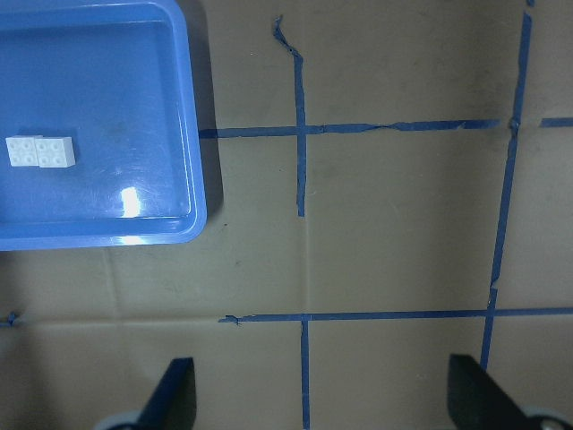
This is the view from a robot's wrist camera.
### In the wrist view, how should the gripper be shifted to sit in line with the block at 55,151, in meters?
0.274 left, 0.100 up

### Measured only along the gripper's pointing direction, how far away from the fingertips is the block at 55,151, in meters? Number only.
0.313

